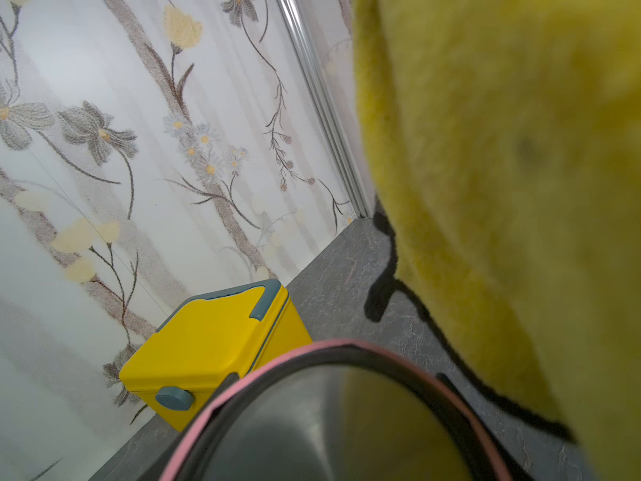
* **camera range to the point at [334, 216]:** 83 centimetres
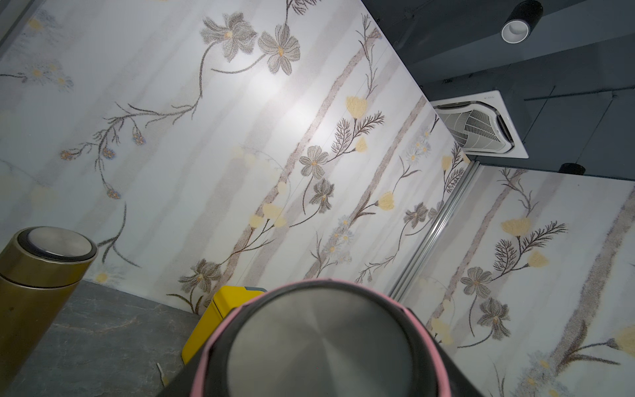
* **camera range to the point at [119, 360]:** 37 centimetres
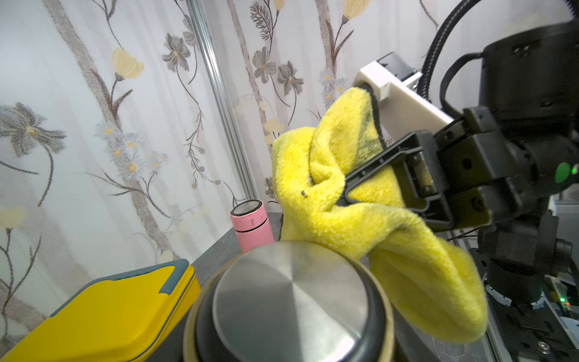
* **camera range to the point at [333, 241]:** 10 centimetres
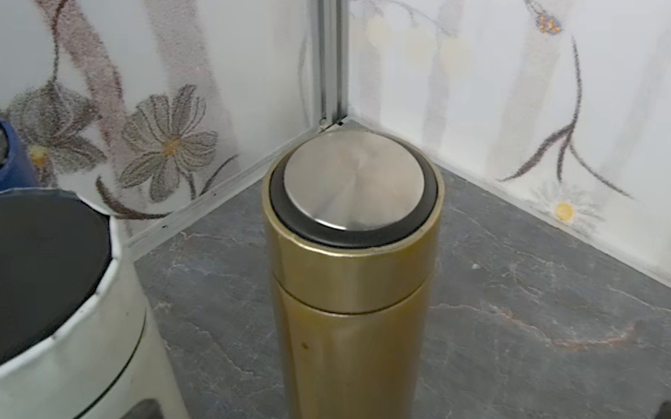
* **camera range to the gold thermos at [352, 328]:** 17 centimetres
